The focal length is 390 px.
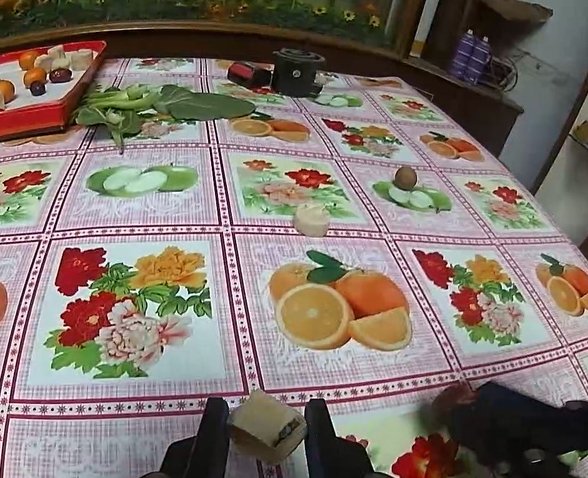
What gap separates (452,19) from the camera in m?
1.235

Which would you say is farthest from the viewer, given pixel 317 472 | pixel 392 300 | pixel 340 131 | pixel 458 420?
pixel 340 131

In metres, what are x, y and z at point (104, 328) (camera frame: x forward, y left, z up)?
(0.162, 0.089, -0.040)

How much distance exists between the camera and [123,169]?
0.269m

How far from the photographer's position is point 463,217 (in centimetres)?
32.4

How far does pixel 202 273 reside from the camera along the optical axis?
203mm

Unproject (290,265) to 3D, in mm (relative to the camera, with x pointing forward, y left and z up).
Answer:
(224, 2, -15)

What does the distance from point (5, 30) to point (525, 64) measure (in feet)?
6.080

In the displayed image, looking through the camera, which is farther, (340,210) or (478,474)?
(340,210)

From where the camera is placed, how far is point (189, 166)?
28.7 cm

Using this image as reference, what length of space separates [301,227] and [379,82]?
0.478 metres

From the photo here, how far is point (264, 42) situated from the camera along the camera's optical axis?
3.552ft

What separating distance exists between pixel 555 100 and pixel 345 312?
1536 mm

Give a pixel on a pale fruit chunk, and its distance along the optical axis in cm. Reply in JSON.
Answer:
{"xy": [268, 429], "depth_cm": 9.5}

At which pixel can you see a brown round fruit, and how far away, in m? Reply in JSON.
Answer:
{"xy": [405, 178], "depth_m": 0.329}

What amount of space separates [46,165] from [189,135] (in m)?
0.127

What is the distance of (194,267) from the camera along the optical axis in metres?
0.206

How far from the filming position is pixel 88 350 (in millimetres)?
151

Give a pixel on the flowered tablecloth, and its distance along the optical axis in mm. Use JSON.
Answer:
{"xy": [146, 200], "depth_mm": 244}
